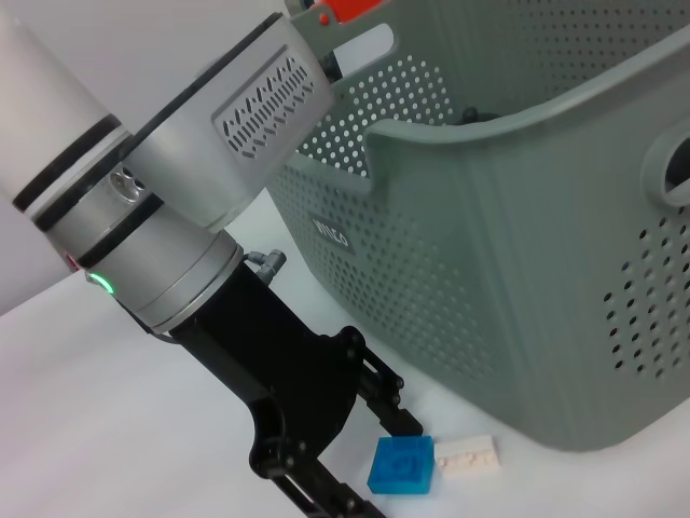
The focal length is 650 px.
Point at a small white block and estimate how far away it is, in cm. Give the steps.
Position in the image: (468, 453)
Edge pixels: (436, 460), (497, 451)
Span in pixels = sqrt((497 - 436)**2 + (460 - 451)**2) = 62 px
Real span ~ 3.3 cm
Depth = focal length * real span / span in pixels = 650 * 3.3 / 62 = 34.6 cm
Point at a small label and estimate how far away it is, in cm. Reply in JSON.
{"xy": [329, 230], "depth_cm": 39.8}
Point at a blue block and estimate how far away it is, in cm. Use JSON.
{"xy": [401, 466], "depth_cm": 35.6}
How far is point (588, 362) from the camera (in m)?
0.288
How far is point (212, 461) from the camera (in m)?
0.429
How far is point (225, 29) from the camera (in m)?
0.772
